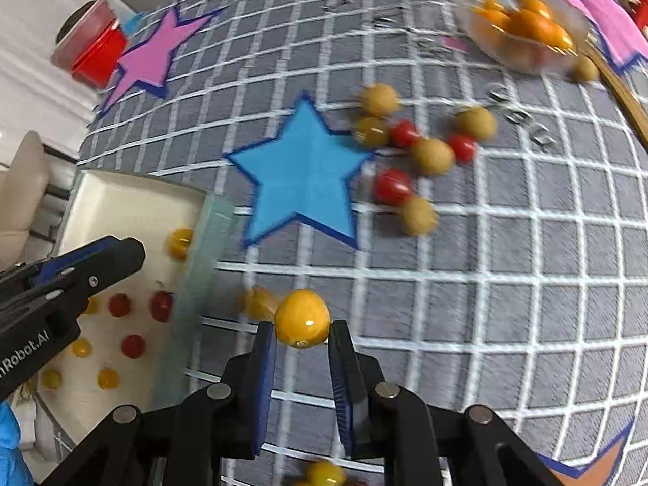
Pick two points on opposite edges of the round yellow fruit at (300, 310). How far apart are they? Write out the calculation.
Actual size ≈ 2.3 cm
Edges: (297, 290), (307, 348)
Apparent size = sqrt((307 - 297)^2 + (348 - 290)^2) = 59 px
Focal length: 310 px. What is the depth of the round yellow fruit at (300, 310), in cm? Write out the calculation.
Depth = focal length * actual size / apparent size = 310 * 2.3 / 59 = 12.1 cm
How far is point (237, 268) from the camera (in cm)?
22.8
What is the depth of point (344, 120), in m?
0.22
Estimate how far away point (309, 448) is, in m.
0.18
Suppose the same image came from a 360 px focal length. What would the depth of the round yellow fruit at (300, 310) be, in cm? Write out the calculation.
Depth = focal length * actual size / apparent size = 360 * 2.3 / 59 = 14.0 cm
